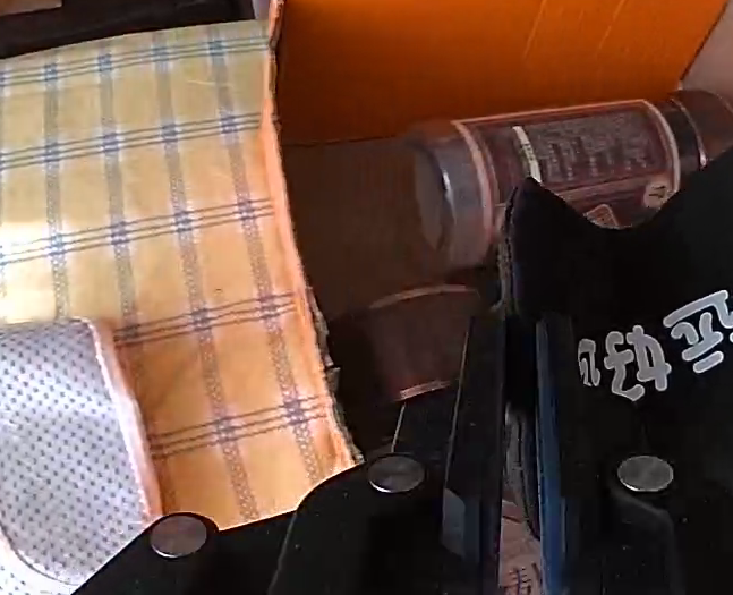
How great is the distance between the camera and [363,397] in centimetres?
22.0

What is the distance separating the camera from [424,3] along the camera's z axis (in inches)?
10.25

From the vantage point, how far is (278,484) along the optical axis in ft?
0.849

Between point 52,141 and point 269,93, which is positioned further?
point 52,141

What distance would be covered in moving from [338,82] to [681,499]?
0.244 meters

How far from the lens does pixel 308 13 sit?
25.0 cm

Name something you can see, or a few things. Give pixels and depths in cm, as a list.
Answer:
- black eye mask (727, 290): 16.3 cm

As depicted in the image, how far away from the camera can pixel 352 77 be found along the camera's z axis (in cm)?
28.6

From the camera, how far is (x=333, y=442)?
0.880 ft

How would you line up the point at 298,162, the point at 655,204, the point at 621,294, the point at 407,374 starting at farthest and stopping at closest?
the point at 298,162, the point at 655,204, the point at 407,374, the point at 621,294

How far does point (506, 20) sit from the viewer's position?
27.9cm

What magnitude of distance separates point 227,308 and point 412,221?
3.61 inches

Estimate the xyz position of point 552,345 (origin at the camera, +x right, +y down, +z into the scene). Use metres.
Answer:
(0.030, 0.008, 0.111)

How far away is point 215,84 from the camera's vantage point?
32.6 centimetres

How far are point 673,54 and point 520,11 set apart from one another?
0.352ft

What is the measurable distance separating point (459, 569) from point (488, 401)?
29mm

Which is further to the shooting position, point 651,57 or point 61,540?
point 651,57

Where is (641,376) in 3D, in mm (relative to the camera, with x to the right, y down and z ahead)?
(65, 21, 158)
